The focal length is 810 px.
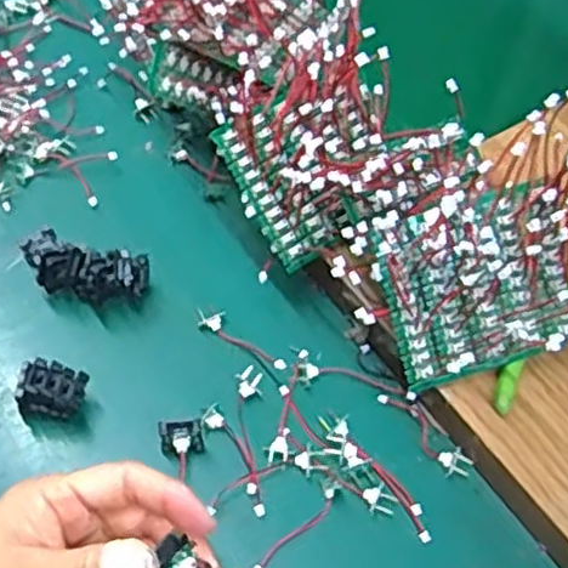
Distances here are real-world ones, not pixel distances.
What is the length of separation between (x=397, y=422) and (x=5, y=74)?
0.342 m

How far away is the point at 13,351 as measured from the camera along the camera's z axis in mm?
430

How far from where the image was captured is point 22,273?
45.7 cm

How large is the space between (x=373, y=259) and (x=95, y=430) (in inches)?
6.48

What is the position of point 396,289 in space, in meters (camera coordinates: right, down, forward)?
(0.052, 0.003, 0.384)

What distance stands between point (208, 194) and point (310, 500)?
0.655ft

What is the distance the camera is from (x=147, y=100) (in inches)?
21.11

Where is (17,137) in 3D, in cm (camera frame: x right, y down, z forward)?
(-16.6, -9.0, 50.6)

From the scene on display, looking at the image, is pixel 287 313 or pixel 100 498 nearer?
pixel 100 498

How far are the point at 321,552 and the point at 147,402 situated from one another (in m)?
0.117

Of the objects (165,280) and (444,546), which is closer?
(444,546)

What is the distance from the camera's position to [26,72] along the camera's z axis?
0.542 meters

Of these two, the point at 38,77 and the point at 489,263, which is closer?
the point at 489,263

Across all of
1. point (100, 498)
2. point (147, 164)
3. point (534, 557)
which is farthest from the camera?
point (147, 164)

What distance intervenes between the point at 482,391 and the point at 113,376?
189 millimetres

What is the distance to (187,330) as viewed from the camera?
0.440m

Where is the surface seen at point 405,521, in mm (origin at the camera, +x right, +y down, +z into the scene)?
(58, 113, 384)

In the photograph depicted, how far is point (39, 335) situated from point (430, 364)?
0.683ft

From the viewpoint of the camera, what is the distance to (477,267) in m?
0.387

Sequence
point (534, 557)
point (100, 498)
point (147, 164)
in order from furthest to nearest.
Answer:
point (147, 164)
point (534, 557)
point (100, 498)

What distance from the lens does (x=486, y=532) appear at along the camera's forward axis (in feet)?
1.263

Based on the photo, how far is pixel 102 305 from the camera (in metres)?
0.444

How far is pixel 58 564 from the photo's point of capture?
30.1cm
